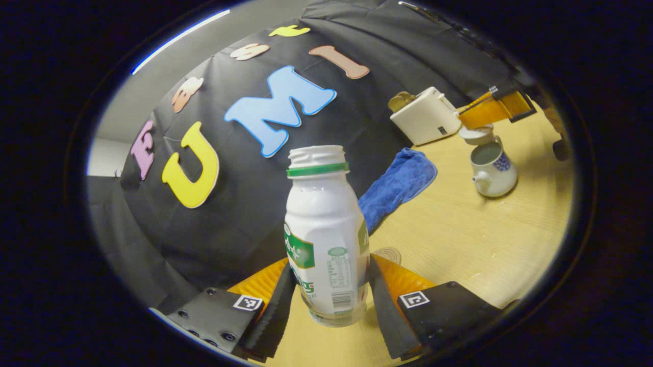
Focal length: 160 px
What's the real length of the lid seen at (x=316, y=159), longest dimension? Measure in millimeters. Answer: 31
Estimate how far the bottle seen at (x=325, y=227) lies from the lid seen at (x=316, y=159) in the physical scene. Measure in millimeters. Answer: 42
How far back from the lens is the bottle? Measure in millimeters. Answer: 83
What's the distance from my viewpoint to the lid seen at (x=316, y=159)? Measure in millimeters. Answer: 88
